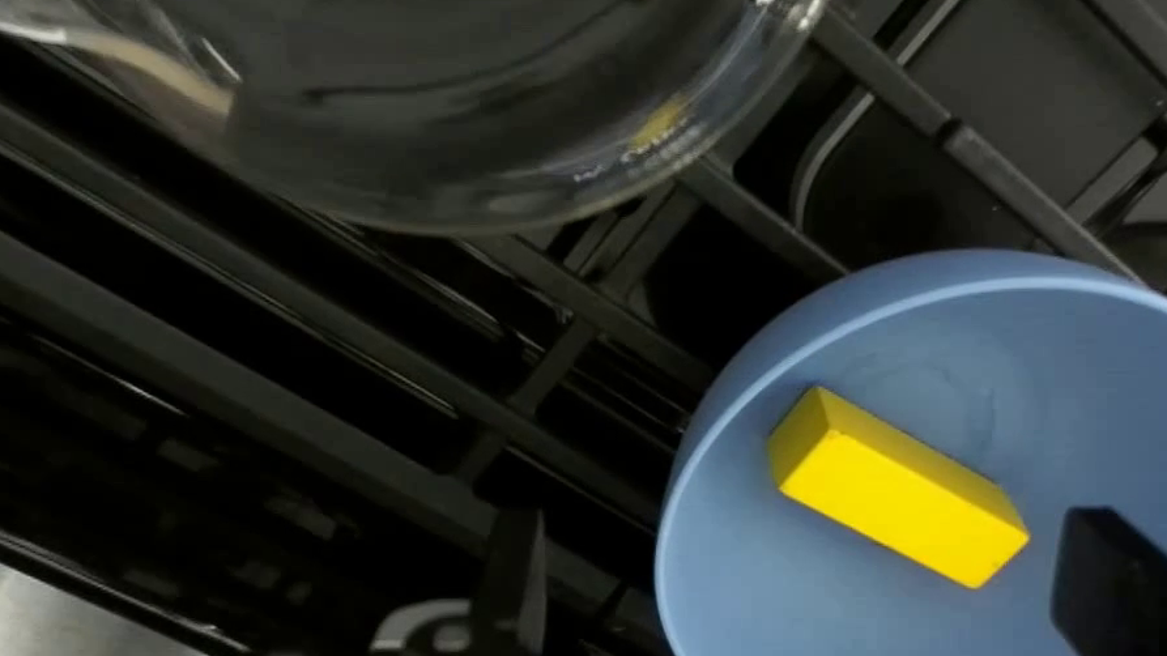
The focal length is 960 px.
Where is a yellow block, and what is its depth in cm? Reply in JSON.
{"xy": [897, 489], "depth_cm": 29.5}
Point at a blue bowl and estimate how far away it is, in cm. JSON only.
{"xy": [1138, 380], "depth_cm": 26.3}
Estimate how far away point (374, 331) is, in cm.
30.5
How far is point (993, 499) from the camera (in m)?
0.308
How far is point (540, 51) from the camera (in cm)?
25.3
